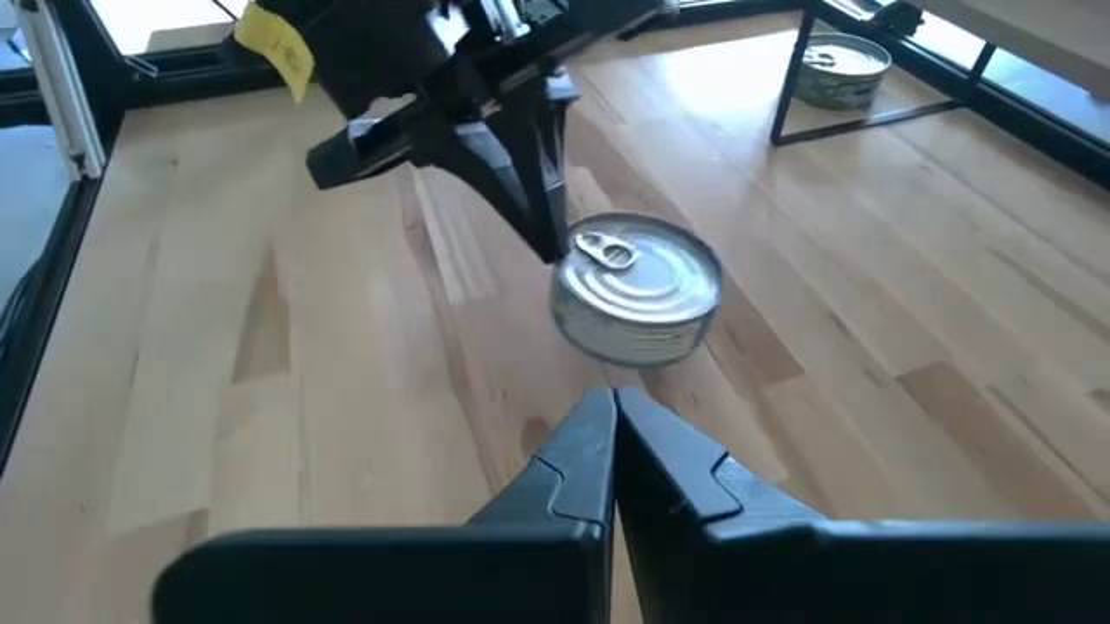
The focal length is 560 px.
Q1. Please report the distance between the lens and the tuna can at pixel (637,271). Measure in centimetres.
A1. Depth: 27.2 centimetres.

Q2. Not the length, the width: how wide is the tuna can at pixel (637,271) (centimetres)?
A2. The tuna can at pixel (637,271): about 7.5 centimetres.

